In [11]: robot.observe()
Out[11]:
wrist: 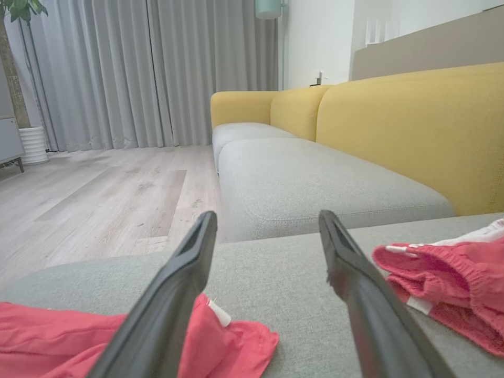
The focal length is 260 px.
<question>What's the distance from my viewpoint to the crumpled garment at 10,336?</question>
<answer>I'd estimate 0.5 ft.</answer>
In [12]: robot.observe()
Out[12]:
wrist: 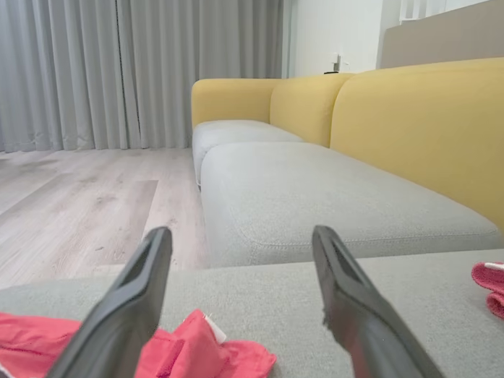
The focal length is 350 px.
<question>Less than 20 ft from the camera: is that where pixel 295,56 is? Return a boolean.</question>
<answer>True</answer>
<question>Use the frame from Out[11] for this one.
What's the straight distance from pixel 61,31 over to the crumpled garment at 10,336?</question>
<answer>About 12.9 ft apart.</answer>
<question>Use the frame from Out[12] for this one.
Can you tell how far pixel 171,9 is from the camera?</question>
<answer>Somewhere near 11.1 ft.</answer>
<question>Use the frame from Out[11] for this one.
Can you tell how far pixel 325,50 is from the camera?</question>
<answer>Somewhere near 6.8 ft.</answer>
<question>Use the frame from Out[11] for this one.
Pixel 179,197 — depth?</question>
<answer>The depth is 5.4 ft.</answer>
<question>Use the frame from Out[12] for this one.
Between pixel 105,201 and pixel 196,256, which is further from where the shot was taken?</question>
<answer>Pixel 105,201, I'd say.</answer>
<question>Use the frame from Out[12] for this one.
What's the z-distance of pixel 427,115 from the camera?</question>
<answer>Roughly 3.4 ft.</answer>
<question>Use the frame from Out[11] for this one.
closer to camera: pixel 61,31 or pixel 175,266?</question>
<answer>That's pixel 175,266.</answer>
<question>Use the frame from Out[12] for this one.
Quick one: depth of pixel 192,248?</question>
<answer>4.4 ft.</answer>
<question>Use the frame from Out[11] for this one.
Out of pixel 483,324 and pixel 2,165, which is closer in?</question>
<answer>Pixel 483,324 is closest.</answer>
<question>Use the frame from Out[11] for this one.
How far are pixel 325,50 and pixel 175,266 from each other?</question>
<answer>Looks like 7.8 ft.</answer>
